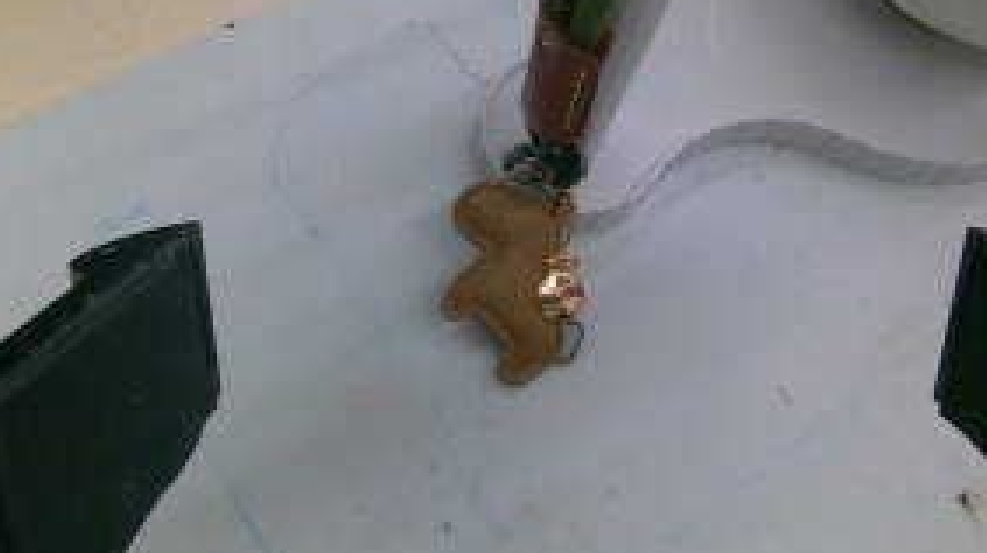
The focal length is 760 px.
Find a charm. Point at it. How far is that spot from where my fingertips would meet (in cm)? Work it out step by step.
Where the fingertips would meet: pixel (569, 256), depth ≈ 11.2 cm
Charm: pixel (519, 292), depth ≈ 21.1 cm
Forward = object depth - fingertip depth = 21.1 - 11.2 = 9.9 cm
Right of the fingertips ≈ -0.4 cm
Down from the fingertips ≈ 1.6 cm
Distance = √(forward² + right² + down²) = √(9.9² + (-0.4)² + 1.6²) = 10.0 cm
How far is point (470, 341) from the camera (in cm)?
21.9
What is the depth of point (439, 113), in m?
0.245
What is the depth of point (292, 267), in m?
0.222
